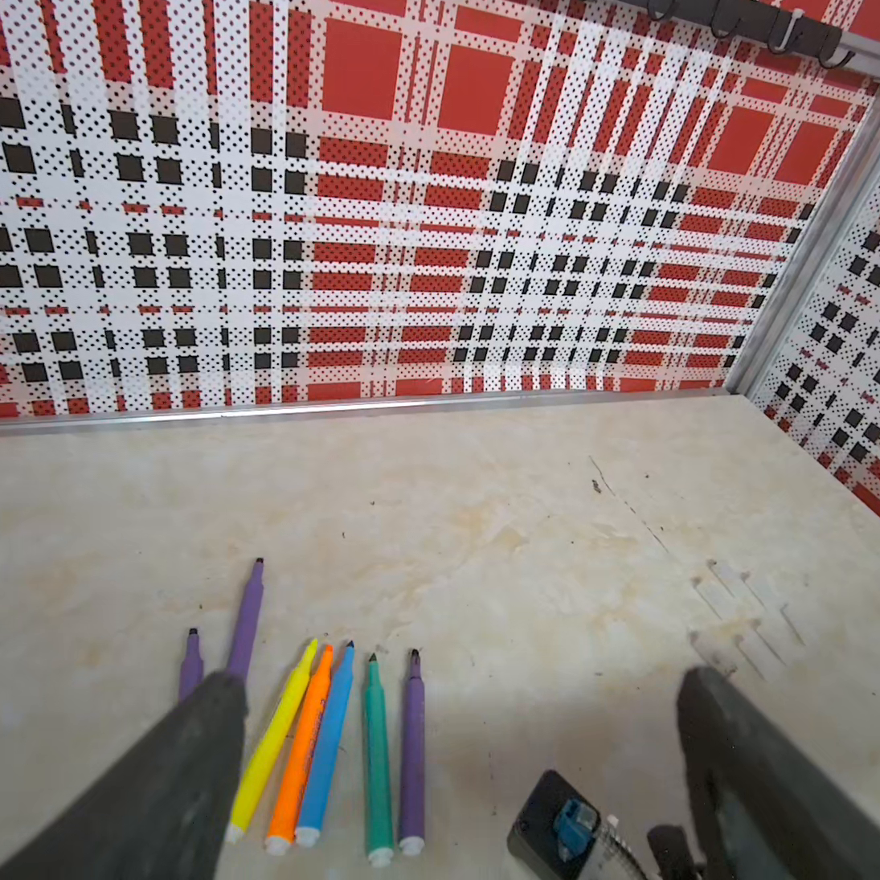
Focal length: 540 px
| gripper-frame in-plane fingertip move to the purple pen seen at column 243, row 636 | left by 160 mm; down by 247 mm |
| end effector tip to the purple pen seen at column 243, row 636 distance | 368 mm |
